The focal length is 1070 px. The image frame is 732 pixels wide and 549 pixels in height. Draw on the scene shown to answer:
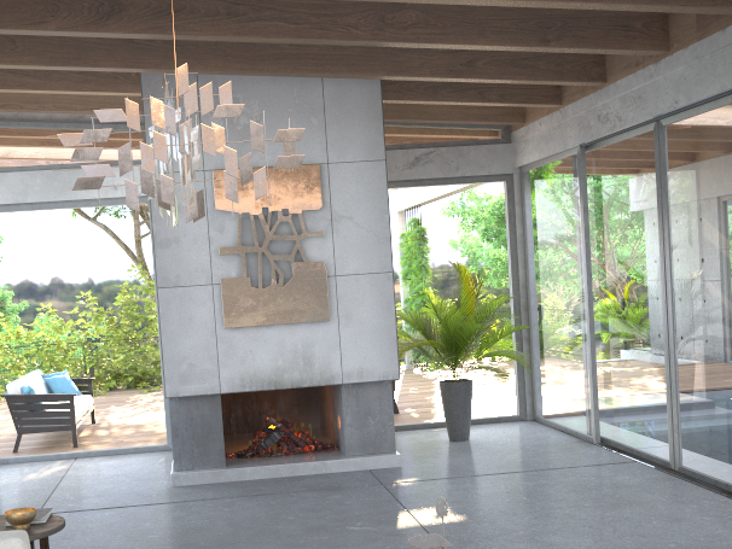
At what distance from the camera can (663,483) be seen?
8.05 metres

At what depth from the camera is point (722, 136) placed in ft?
24.7

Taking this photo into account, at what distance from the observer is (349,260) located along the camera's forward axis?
9.30 meters

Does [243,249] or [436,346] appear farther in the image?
[436,346]

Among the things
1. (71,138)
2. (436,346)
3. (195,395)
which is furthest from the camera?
(436,346)

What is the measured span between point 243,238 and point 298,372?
4.10 ft

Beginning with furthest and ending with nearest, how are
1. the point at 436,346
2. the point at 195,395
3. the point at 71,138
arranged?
the point at 436,346
the point at 195,395
the point at 71,138

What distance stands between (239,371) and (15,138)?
3817mm

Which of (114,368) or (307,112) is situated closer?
(307,112)

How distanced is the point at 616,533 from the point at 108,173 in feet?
14.2

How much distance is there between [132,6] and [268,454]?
4.20 m

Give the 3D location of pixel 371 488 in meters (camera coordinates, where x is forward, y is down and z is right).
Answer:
(8.49, 1.71, 0.04)

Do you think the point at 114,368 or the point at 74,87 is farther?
the point at 114,368

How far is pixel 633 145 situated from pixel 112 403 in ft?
19.0

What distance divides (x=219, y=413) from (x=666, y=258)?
391cm

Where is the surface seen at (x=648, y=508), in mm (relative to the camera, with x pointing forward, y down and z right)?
(7258, 1583, 1901)

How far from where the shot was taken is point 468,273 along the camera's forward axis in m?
10.5

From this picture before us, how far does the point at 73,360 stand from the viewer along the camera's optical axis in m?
11.0

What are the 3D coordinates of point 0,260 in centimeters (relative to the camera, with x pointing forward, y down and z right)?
(1090, -15, -377)

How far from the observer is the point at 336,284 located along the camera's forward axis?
929 centimetres

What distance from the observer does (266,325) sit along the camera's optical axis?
30.0 feet

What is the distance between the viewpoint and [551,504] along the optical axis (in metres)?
7.53

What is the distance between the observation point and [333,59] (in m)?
8.68
